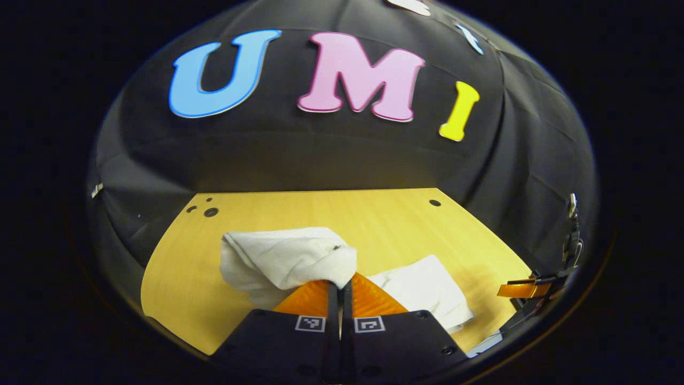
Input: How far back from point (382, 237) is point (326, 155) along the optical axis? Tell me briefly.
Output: Estimated 0.067 m.
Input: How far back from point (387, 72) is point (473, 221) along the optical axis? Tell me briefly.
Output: Estimated 0.193 m.
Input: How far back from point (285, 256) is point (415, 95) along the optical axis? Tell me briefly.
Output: Estimated 0.260 m.
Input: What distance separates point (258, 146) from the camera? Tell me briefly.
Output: It's roughly 0.427 m from the lens.
